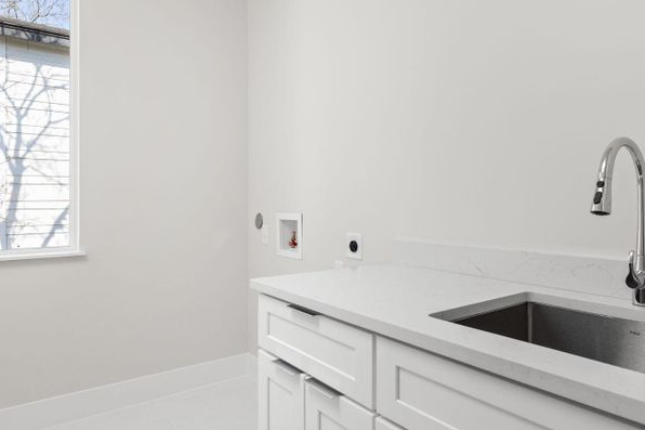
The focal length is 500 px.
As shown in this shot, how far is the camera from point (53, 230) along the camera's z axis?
2.79m

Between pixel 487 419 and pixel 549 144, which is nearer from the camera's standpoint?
pixel 487 419

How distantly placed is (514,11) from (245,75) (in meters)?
2.10

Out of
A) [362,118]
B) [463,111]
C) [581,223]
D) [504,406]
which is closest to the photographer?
[504,406]

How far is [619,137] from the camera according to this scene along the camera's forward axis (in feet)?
3.98

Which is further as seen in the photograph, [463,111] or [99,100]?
[99,100]

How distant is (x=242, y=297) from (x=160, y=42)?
1.61 meters

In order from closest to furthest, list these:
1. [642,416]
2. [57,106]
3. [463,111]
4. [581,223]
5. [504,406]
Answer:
[642,416], [504,406], [581,223], [463,111], [57,106]

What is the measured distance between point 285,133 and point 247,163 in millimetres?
550

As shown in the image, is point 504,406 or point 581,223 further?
point 581,223

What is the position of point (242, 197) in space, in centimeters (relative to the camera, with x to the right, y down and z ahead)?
(-50, -11, 328)

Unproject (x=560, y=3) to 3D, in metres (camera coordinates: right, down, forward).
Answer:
(0.69, -0.61, 1.36)

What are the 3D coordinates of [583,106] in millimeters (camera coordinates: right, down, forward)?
(733, -304, 1304)

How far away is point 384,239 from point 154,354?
170 centimetres

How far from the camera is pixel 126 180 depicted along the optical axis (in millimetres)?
2911

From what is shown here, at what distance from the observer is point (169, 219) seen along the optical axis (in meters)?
3.05

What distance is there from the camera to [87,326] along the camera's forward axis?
2834mm

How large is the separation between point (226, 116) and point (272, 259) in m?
0.95

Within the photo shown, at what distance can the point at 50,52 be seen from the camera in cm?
277

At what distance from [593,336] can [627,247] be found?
249 millimetres

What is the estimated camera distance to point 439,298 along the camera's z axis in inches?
50.4

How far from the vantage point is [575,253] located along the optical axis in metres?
1.32

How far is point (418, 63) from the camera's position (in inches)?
73.0
